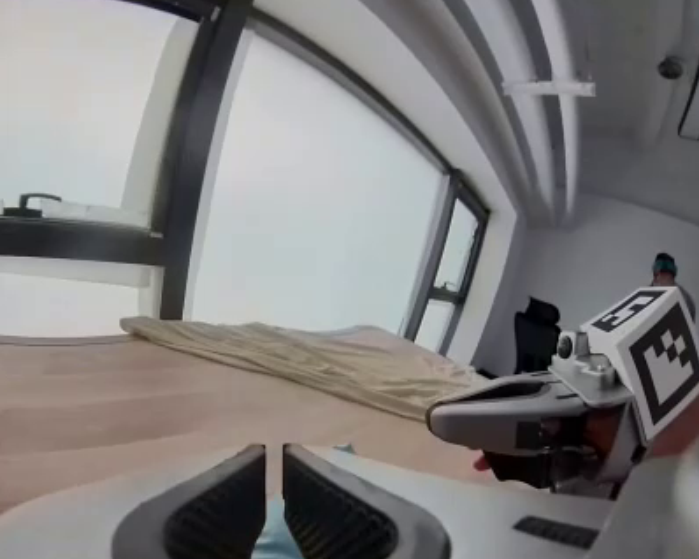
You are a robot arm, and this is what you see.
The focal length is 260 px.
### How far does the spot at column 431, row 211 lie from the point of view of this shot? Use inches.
The spot at column 431, row 211 sits about 76 in away.

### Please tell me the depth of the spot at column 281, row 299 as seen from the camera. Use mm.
Roughly 1132 mm.

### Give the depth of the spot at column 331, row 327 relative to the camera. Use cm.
Its depth is about 143 cm.

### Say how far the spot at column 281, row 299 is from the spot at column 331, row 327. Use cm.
My estimate is 39 cm.

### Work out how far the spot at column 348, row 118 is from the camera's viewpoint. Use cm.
Estimated at 118 cm.

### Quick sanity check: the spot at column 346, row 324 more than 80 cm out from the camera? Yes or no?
yes

